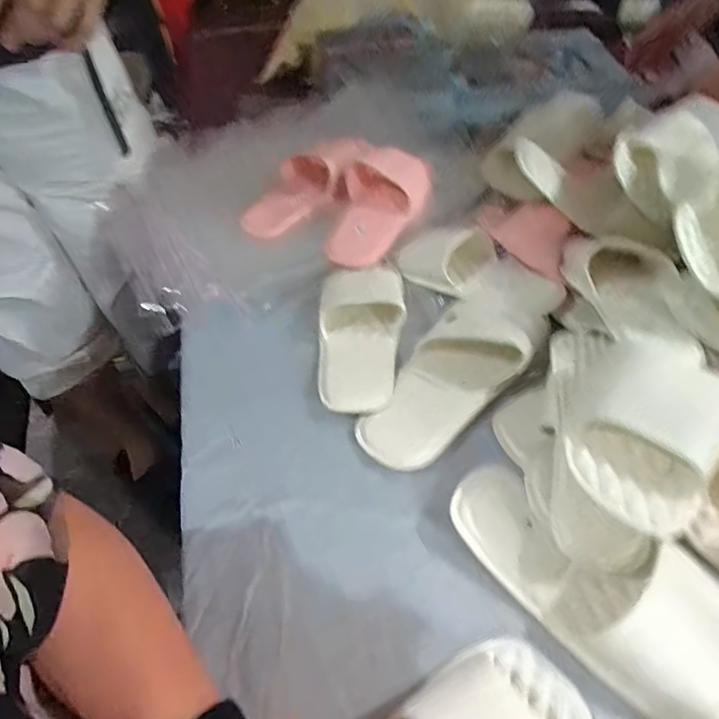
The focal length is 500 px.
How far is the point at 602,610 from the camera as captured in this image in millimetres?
386

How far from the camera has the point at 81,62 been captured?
1.923 feet

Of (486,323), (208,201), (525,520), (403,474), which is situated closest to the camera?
(525,520)

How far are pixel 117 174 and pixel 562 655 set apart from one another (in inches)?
31.85

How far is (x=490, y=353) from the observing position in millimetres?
505

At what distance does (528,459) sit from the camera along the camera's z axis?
1.569 feet

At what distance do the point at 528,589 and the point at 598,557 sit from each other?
6.1 centimetres

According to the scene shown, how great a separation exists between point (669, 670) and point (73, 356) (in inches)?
34.84

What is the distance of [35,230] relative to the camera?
0.74 meters

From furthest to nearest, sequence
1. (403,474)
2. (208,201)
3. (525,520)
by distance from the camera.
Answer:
(208,201) → (403,474) → (525,520)

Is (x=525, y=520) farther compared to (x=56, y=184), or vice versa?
(x=56, y=184)

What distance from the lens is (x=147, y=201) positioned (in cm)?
76.8

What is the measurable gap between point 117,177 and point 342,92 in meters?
0.39

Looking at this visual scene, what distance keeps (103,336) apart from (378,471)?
610 mm

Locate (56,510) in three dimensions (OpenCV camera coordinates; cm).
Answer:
(-18.8, 9.4, 31.1)

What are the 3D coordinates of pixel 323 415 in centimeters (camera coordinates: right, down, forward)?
(-3.7, 5.8, 51.8)

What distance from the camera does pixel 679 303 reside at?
49.5 cm

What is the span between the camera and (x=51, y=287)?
78.4cm

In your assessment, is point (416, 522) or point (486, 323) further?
point (486, 323)

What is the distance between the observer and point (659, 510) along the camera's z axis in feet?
1.24

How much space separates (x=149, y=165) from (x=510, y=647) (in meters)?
0.74

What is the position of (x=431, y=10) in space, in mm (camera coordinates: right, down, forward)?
(146, -709, 1018)
